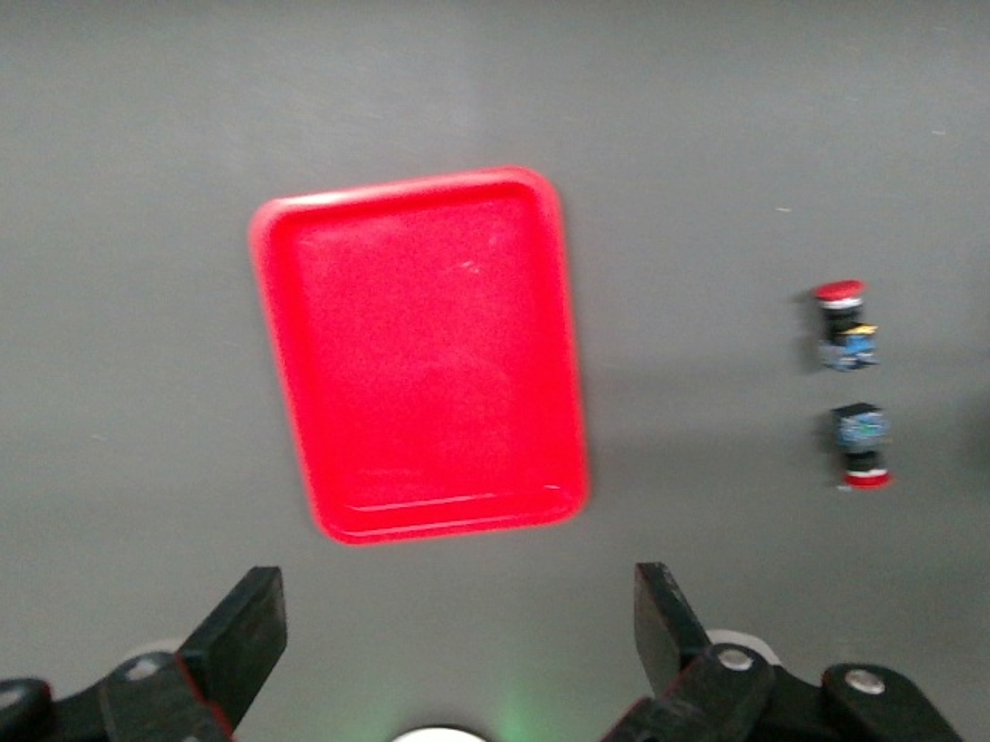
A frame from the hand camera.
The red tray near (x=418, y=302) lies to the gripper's left.
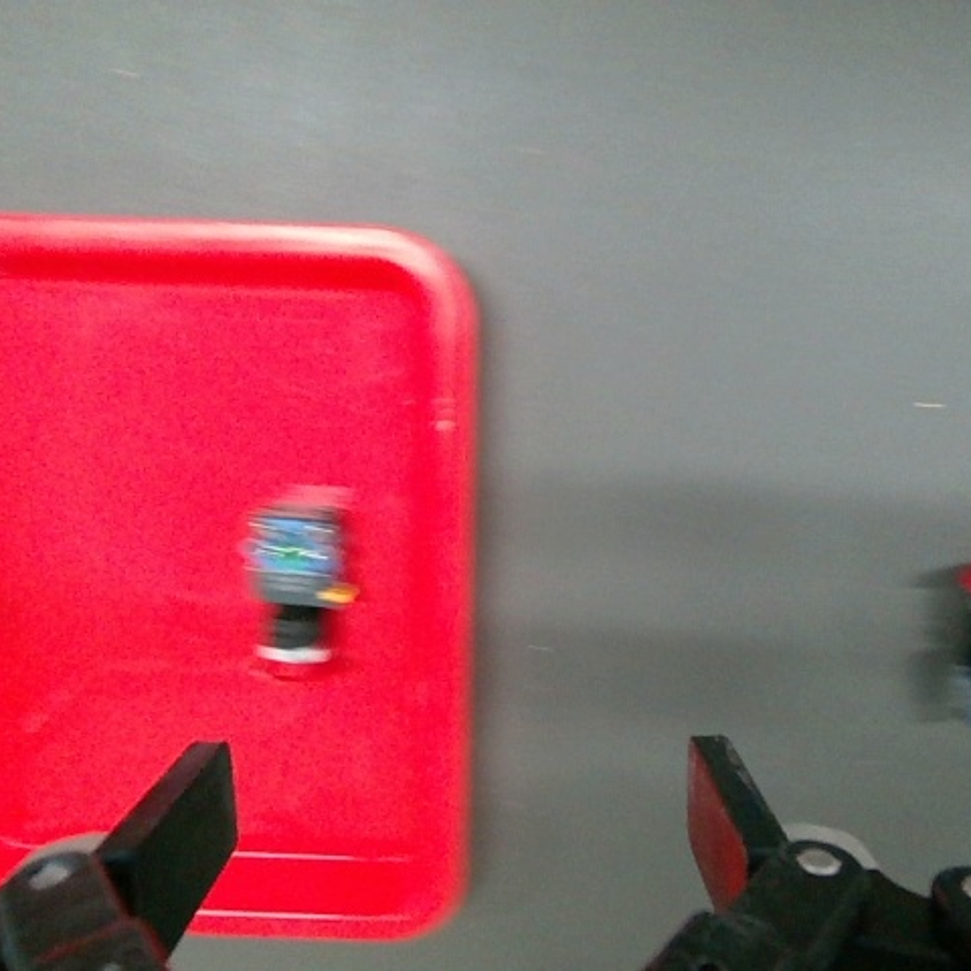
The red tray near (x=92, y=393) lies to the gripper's left.
